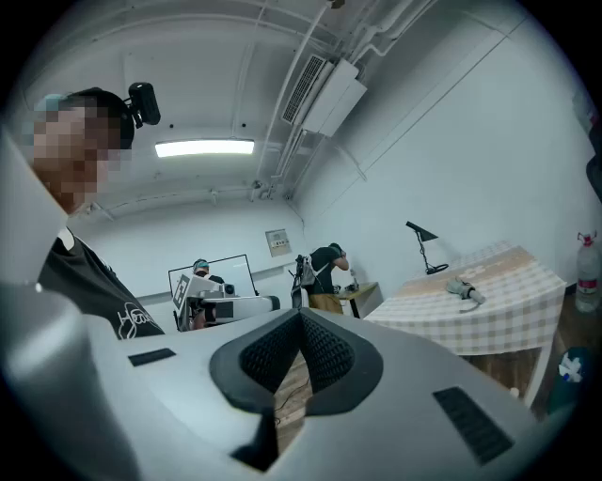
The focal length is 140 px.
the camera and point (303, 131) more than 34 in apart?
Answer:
Yes.
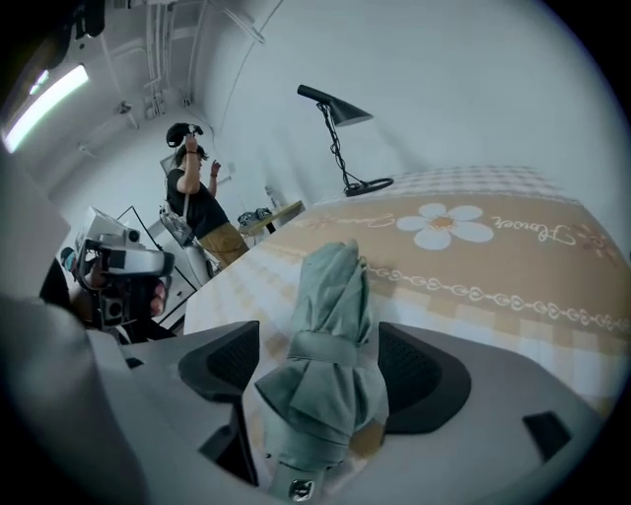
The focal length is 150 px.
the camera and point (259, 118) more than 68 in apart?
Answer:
No.
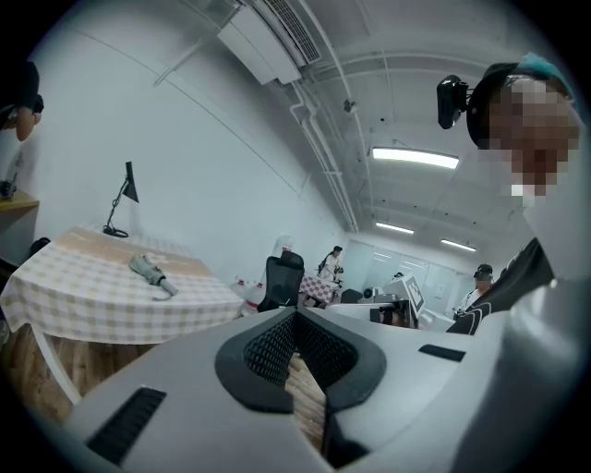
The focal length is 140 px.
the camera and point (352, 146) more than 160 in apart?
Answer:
No.
